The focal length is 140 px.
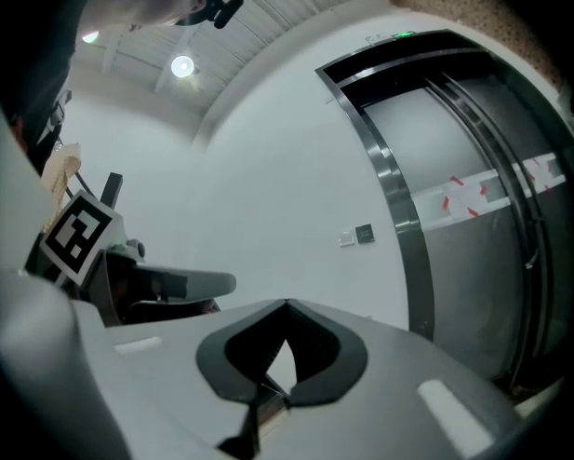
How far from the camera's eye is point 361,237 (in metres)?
0.689

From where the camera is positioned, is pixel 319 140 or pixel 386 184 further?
pixel 319 140

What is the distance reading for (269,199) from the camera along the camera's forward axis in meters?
1.149

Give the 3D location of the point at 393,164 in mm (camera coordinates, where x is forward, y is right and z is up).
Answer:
(690, 649, 406)

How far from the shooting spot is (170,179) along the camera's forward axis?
7.341ft

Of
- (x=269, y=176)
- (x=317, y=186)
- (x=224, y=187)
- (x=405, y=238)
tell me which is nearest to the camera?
(x=405, y=238)

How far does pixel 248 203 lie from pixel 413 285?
1349mm

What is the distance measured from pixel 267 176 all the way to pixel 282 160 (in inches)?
7.62

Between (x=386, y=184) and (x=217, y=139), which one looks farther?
(x=217, y=139)

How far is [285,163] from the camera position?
3.643 ft

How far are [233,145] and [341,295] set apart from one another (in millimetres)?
2242

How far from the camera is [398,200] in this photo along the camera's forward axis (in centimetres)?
55.8

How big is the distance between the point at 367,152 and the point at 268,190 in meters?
0.804

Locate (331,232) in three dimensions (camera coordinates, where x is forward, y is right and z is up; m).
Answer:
(0.796, 0.261, -0.014)

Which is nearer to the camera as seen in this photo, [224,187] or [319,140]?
[319,140]

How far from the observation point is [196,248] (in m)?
1.979

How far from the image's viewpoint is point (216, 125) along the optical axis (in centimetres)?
282.3

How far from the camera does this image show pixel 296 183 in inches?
39.68

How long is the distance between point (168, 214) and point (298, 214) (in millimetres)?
2535

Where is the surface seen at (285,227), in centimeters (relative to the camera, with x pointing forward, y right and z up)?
(100.5, -1.4, 1.7)

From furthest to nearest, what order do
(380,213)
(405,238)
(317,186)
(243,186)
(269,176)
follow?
(243,186) → (269,176) → (317,186) → (380,213) → (405,238)

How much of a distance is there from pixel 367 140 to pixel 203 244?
84.91 inches

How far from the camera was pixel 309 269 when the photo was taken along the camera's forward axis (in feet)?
2.754
